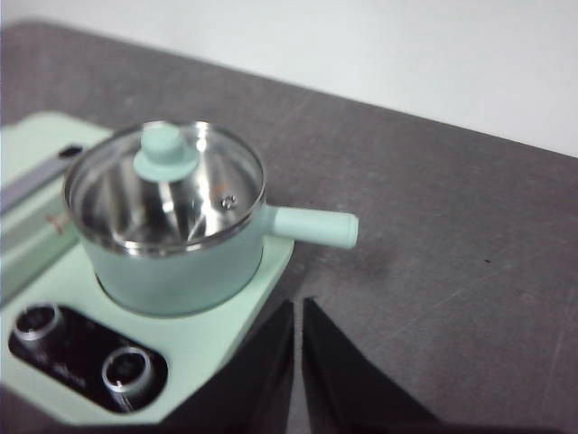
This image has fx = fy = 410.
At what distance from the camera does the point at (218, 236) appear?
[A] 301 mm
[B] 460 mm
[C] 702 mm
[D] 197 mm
[A]

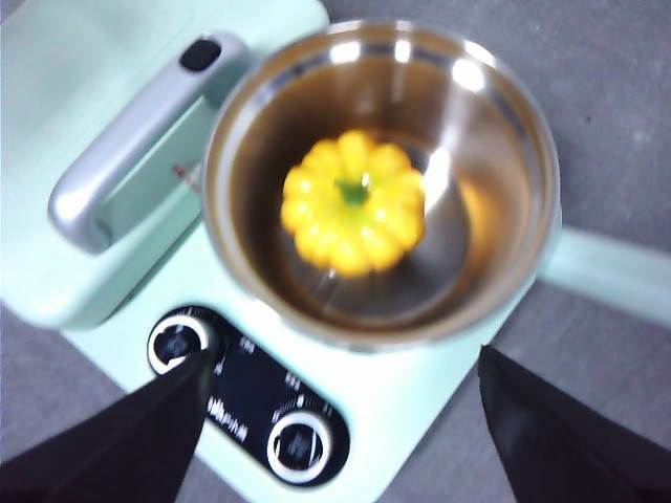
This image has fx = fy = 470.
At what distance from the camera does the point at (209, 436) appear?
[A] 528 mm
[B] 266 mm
[B]

